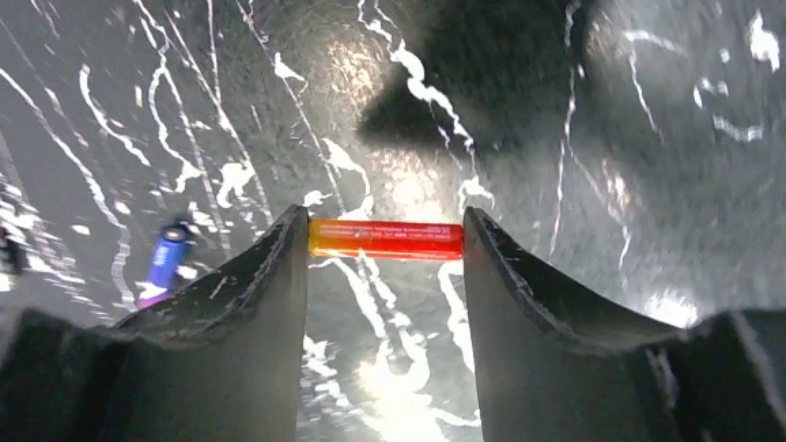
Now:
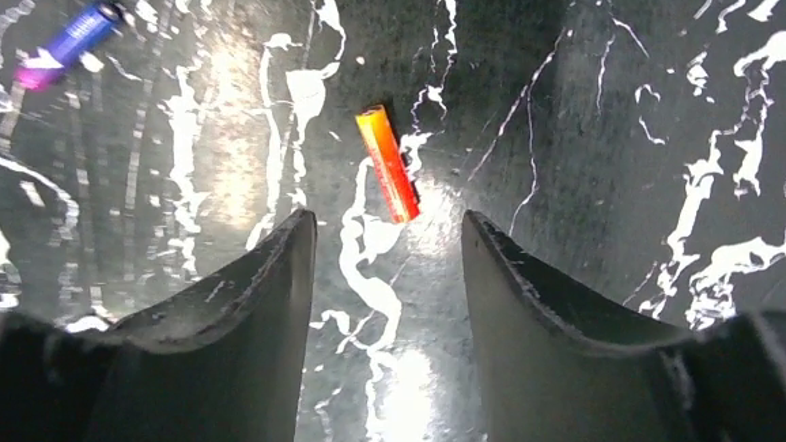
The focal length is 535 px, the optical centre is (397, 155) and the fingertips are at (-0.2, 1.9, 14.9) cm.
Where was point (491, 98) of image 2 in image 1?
[532, 168]
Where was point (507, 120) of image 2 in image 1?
[561, 181]
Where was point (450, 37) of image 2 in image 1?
[459, 130]
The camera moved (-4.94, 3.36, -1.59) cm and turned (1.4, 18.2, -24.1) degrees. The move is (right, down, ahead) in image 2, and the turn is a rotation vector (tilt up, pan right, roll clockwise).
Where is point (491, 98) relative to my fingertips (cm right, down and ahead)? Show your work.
Same point in image 1: (532, 168)
Lens distortion: small
Corrected for the turn = (532, 168) rotated by (-1.4, -18.2, 24.1) degrees = (345, 198)
Shift in x = 345 − 491 = -146 px
Pixels from centre = 345 − 397 = -52 px
Depth = (focal length × move right − pixels from centre × move ahead) ÷ shift = (535 × (-4.94) − (-52) × (-1.59)) ÷ (-146) = (-2642.9 − 82.68) ÷ (-146) = -2725.58 ÷ (-146) = 18.7 cm
Right of the camera = (x − centre x) × depth ÷ focal length = (491 − 397) × 18.7 ÷ 535 = 3.3 cm
Down from the camera = (y − centre y) × depth ÷ focal length = (98 − 155) × 18.7 ÷ 535 = -2.0 cm
Offset = (right, down, depth) − fingertips = (3.3, -2.0, 18.7) − (-0.2, 1.9, 14.9) = (3.5, -3.9, 3.8) cm
Between the fingers? no
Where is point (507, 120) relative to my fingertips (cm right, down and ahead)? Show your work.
Same point in image 1: (561, 181)
Lens distortion: small
Corrected for the turn = (561, 181) rotated by (-1.4, -18.2, 24.1) degrees = (365, 220)
Shift in x = 365 − 507 = -142 px
Pixels from centre = 365 − 397 = -32 px
Depth = (focal length × move right − pixels from centre × move ahead) ÷ shift = (535 × (-4.94) − (-32) × (-1.59)) ÷ (-142) = (-2642.9 − 50.88) ÷ (-142) = -2693.78 ÷ (-142) = 19.0 cm
Right of the camera = (x − centre x) × depth ÷ focal length = (507 − 397) × 19.0 ÷ 535 = 3.9 cm
Down from the camera = (y − centre y) × depth ÷ focal length = (120 − 155) × 19.0 ÷ 535 = -1.2 cm
Offset = (right, down, depth) − fingertips = (3.9, -1.2, 19.0) − (-0.2, 1.9, 14.9) = (4.1, -3.1, 4.1) cm
Between the fingers? no
